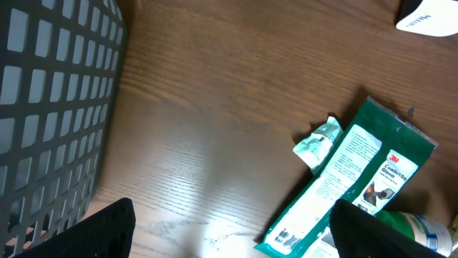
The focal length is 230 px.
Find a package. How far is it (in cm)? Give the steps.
Pixel: (312, 150)
Endpoints: (304, 161), (340, 129)
Size in the image = sqrt((340 - 304)^2 + (161 - 129)^2) = 48 px
Actual size ≈ 7.4 cm
Distance from the camera = focal length * actual size / size in the image = 230 * 7.4 / 48 = 35.5 cm
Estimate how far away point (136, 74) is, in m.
0.36
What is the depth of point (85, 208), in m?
0.35
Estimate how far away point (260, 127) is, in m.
0.38
